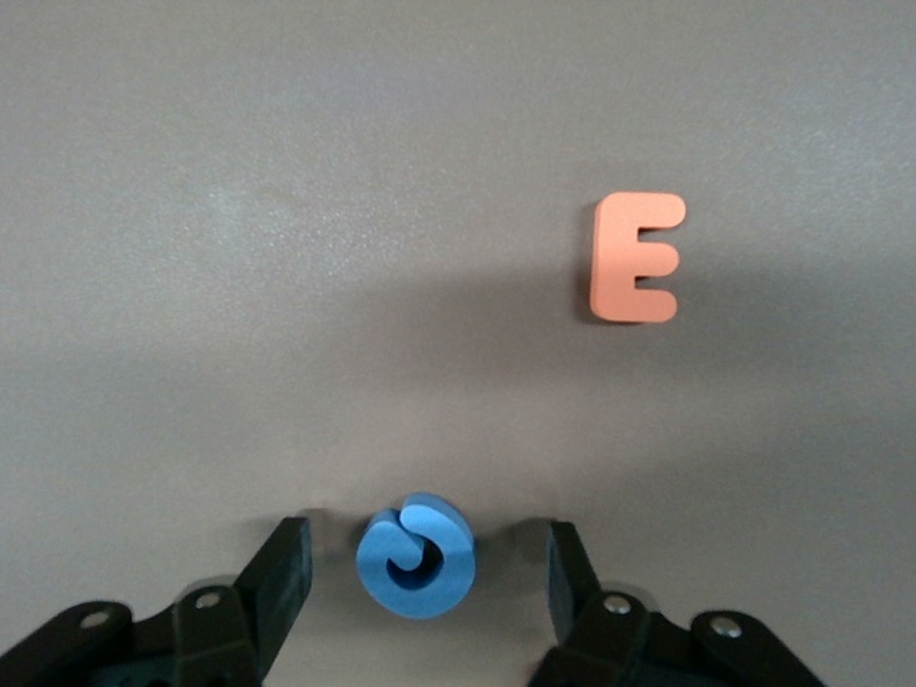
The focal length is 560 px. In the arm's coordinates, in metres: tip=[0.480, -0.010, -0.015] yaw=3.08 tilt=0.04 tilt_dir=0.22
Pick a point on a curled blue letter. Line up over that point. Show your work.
Curled blue letter: at (415, 554)
Going straight down, the gripper lands at: (427, 559)
Error right in the image ≈ -0.001 m
Error up in the image ≈ 0.008 m
Image right, in the arm's axes = (cos(yaw), sin(yaw)) = (cos(3.08), sin(3.08)) = (-0.998, 0.062)
Image up, in the arm's axes = (-sin(yaw), cos(yaw)) = (-0.062, -0.998)
Move = error right · image right + error up · image up = -0.001 · (-0.998, 0.062) + 0.008 · (-0.062, -0.998) = (0.001, -0.008) m
Goal = tip + move = (0.480, -0.010) + (0.001, -0.008) = (0.481, -0.018) m
Length of the move = √(0.001² + (-0.008)²) = 0.008 m
Lined up before the move (within 0.02 m)? 0.008 < 0.02, so yes
